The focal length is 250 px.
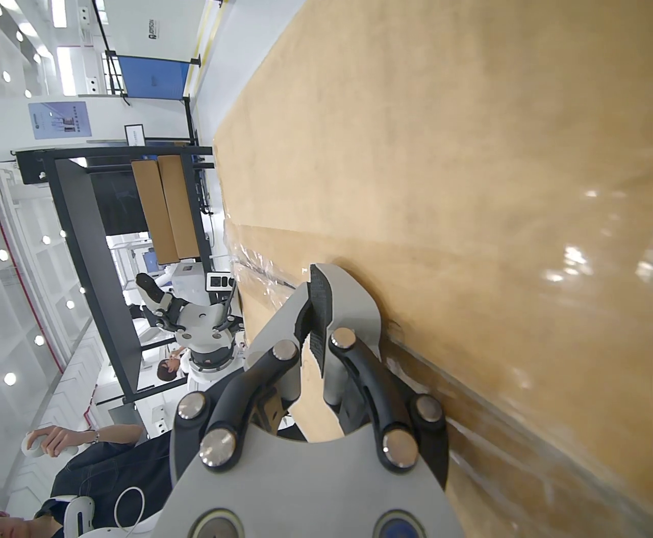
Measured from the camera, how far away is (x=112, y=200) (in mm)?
2835

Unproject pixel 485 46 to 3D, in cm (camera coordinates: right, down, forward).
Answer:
(3.8, -5.2, 5.4)

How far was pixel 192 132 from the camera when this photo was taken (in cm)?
280.3

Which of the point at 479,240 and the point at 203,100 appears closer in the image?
the point at 479,240

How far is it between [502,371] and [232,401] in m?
0.075

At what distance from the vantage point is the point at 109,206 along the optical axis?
9.335 feet

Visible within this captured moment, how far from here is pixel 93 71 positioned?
2.834 m

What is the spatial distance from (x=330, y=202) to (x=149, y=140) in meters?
3.372

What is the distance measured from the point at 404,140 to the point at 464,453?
0.358 ft

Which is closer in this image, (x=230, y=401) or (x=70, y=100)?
(x=230, y=401)

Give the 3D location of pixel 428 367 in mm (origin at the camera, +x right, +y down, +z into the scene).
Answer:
(38, 38, 90)

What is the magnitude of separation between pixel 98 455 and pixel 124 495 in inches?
7.33

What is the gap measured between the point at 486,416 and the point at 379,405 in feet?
0.125

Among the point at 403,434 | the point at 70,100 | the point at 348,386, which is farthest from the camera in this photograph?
the point at 70,100

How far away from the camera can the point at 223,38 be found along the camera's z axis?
172.8 centimetres

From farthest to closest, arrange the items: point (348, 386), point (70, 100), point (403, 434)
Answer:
point (70, 100)
point (348, 386)
point (403, 434)

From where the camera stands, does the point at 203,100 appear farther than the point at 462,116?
Yes

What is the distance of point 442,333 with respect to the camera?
82 millimetres

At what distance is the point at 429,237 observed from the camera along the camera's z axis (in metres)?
0.078

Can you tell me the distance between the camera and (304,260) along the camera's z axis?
14.9 cm

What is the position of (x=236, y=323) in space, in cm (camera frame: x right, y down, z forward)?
(-11.2, 7.8, 31.5)

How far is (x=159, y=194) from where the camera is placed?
2.176ft

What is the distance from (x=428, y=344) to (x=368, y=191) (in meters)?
0.061
